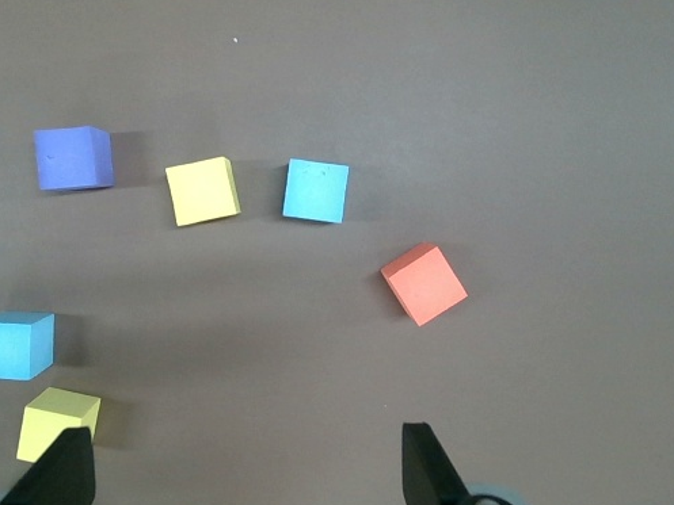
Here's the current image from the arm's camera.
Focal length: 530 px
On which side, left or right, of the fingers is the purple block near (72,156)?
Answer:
left
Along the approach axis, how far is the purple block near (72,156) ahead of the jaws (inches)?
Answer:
around 15.0 inches
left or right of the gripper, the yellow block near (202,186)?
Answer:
left
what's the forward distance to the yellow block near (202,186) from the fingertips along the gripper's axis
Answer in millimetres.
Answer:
around 382 millimetres
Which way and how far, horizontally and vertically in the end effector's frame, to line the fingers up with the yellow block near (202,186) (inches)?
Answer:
left by 2.6 inches / up by 2.9 inches
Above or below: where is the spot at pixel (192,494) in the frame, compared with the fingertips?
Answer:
below
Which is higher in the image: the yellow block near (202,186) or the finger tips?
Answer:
the yellow block near (202,186)
